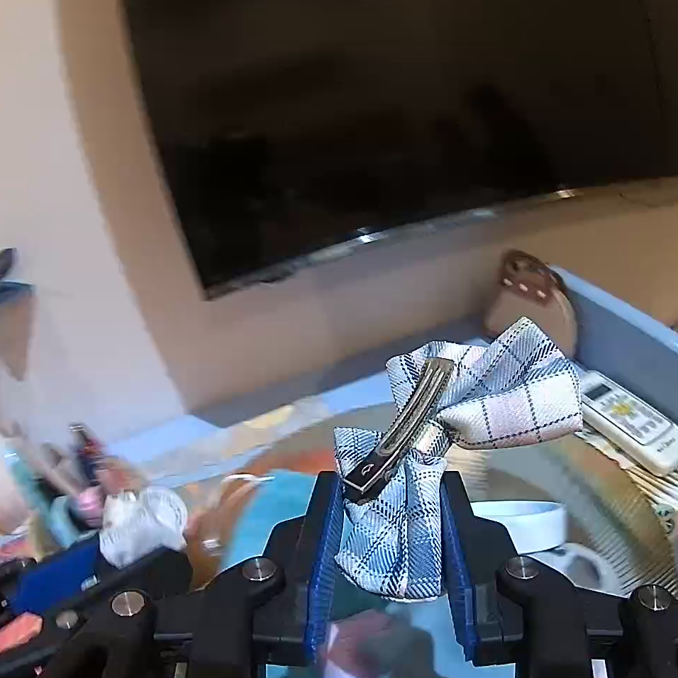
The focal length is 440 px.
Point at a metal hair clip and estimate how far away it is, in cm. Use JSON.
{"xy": [405, 428], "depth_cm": 12.8}
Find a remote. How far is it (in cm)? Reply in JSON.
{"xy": [635, 417], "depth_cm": 33.1}
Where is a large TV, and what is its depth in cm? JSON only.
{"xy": [451, 69], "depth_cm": 29.8}
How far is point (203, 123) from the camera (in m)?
0.265
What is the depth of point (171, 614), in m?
0.067
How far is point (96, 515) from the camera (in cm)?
19.9
